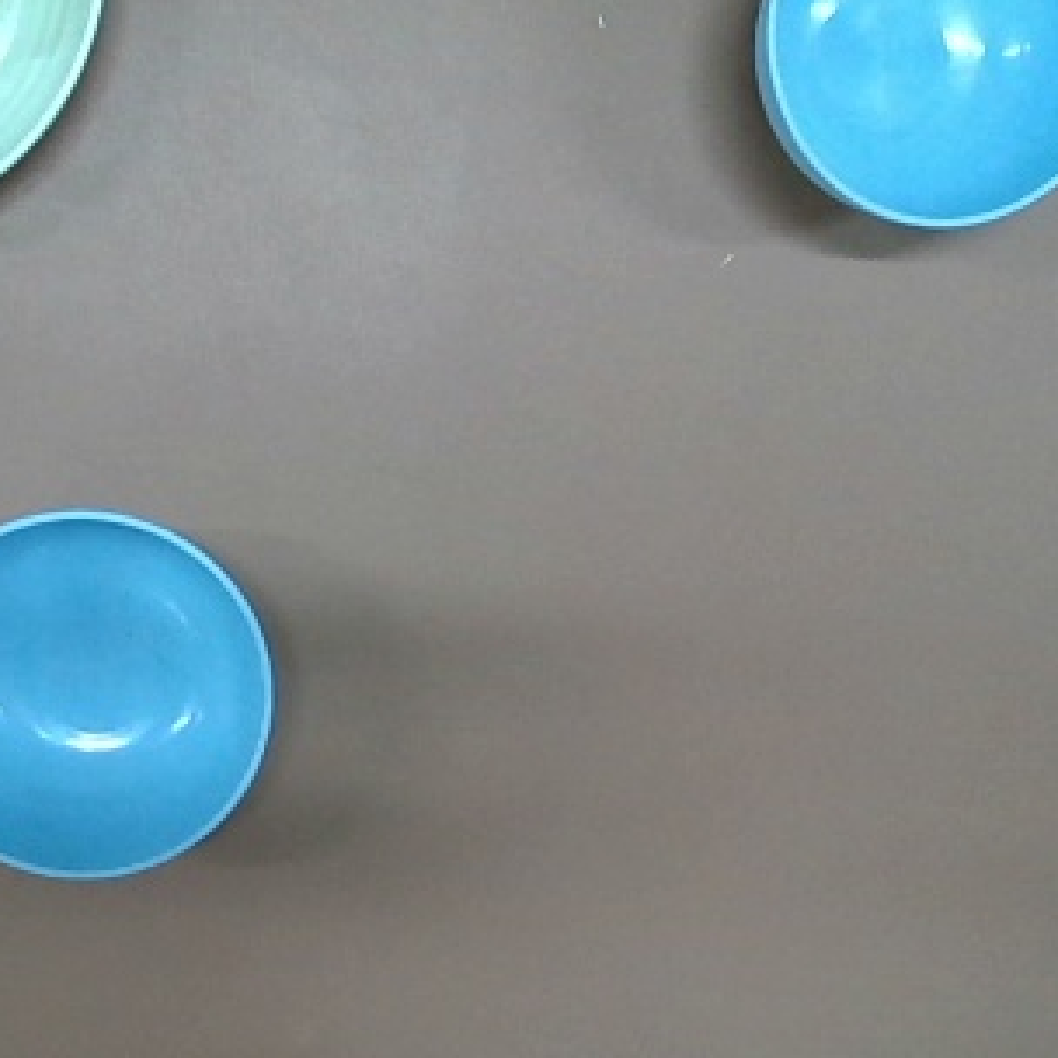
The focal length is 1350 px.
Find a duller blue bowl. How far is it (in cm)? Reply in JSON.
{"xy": [81, 694], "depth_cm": 52.5}
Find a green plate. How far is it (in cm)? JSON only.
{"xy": [50, 33], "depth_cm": 47.8}
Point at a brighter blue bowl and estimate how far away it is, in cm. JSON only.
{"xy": [948, 26], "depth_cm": 50.7}
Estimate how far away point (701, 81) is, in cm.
51.2
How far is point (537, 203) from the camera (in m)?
0.515
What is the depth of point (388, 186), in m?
0.509
